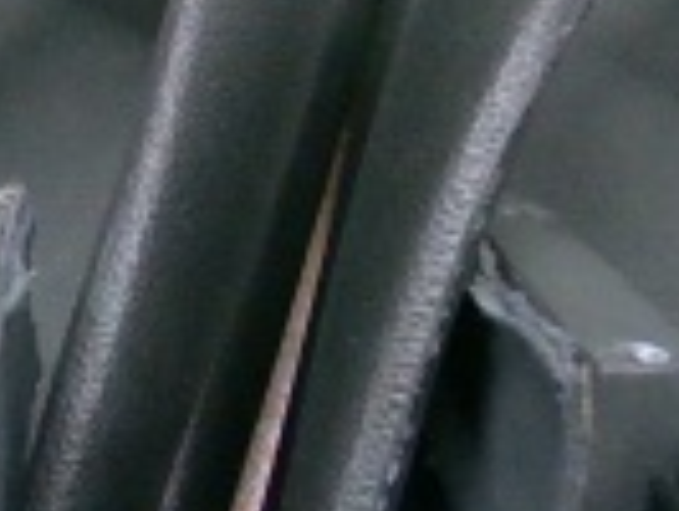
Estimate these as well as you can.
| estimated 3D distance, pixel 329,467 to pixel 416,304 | 1.4cm |
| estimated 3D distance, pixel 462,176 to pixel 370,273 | 1.1cm |
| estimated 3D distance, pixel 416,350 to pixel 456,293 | 0.6cm |
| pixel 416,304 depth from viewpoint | 8.7cm |
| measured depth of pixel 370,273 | 8.9cm |
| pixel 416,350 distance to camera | 8.6cm |
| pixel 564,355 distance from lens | 8.0cm |
